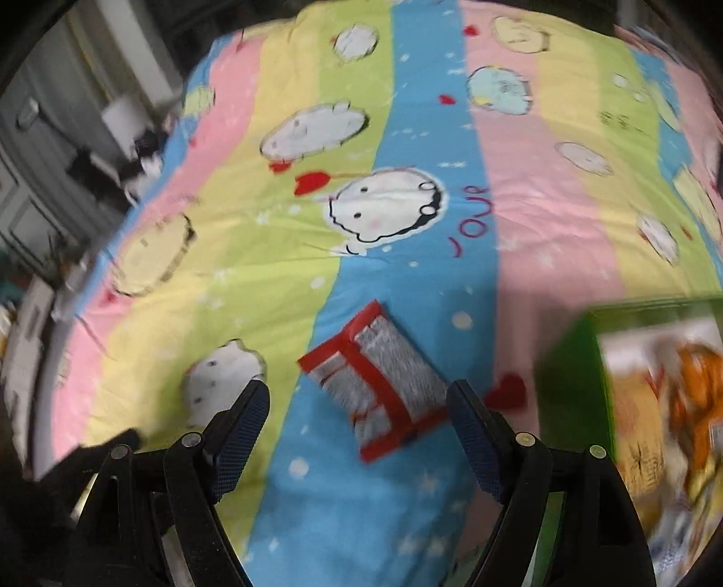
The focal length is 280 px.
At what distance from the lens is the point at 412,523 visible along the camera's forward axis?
11.2 cm

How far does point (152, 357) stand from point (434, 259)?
25.4cm

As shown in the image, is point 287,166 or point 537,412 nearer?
point 537,412

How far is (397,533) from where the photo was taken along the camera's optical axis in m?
0.11

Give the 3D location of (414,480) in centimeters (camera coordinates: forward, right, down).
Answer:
(12.5, 2.9, 9.0)

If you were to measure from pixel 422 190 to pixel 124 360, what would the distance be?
0.33 meters

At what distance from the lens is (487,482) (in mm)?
67

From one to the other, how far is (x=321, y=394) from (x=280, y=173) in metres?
0.25

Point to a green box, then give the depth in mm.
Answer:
(570, 389), 101 mm

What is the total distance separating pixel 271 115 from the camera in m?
0.37

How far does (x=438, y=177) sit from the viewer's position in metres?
0.23

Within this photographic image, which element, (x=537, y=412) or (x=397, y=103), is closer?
(x=537, y=412)

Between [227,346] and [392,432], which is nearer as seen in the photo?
[392,432]

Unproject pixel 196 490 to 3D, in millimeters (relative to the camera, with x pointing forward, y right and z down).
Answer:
(48, -39, 44)

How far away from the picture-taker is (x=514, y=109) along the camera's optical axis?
0.29 m

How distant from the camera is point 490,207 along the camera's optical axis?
20.4 centimetres

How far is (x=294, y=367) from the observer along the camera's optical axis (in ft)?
0.56

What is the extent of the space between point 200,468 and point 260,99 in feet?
1.71
